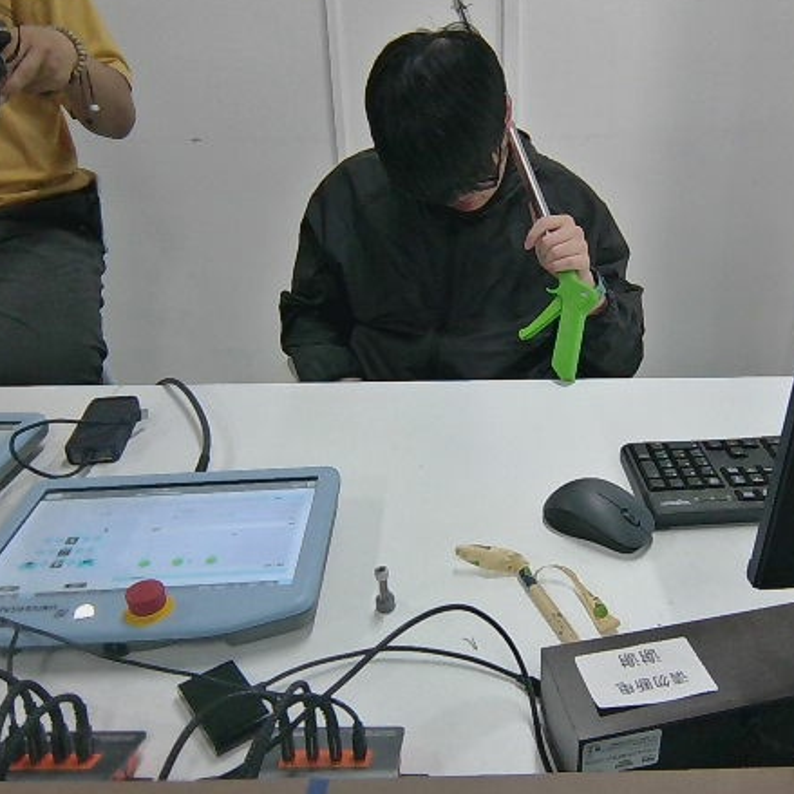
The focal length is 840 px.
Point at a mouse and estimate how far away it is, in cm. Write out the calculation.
Pixel: (594, 510)
Endpoints: (551, 495), (652, 529)
Size in pixels = sqrt((652 - 551)**2 + (529 - 495)**2) = 107 px
Physical size ~ 9.9 cm
Distance from the camera = focal length * physical size / size in pixels = 840 * 9.9 / 107 = 77.7 cm
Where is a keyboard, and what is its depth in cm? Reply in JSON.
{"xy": [690, 480], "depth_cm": 83.5}
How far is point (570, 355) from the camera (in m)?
1.066
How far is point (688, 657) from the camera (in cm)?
55.2
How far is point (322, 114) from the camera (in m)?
2.091
